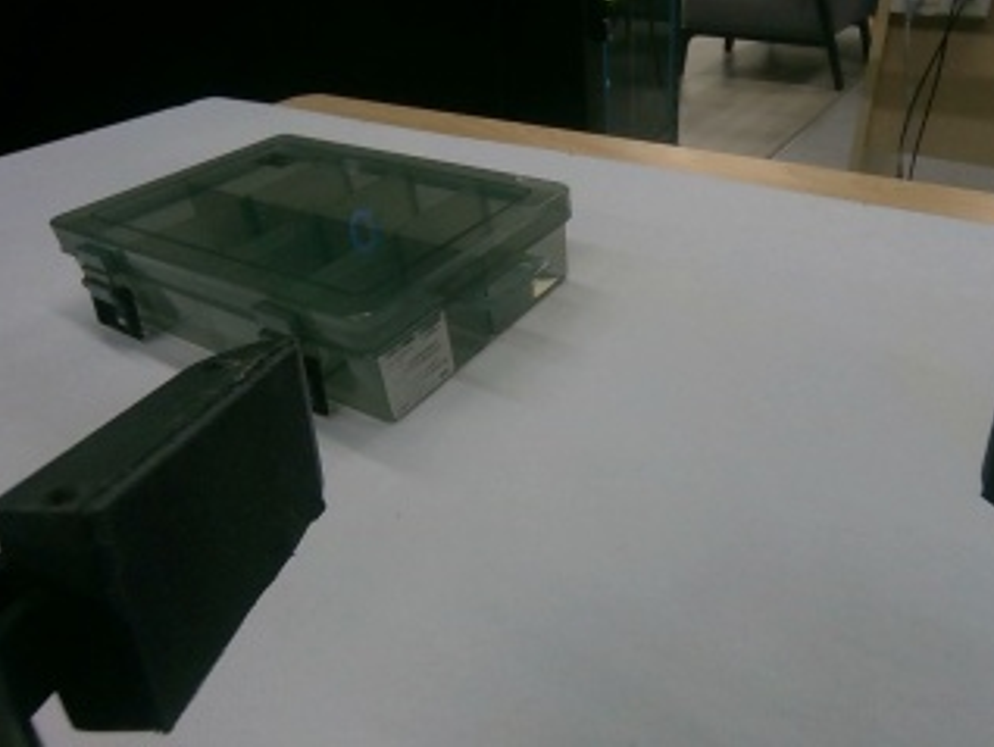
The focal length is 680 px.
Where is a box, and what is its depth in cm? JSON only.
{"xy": [376, 254], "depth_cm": 27.1}
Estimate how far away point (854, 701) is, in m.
0.162
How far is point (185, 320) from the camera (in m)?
0.285
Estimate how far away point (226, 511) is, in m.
0.071
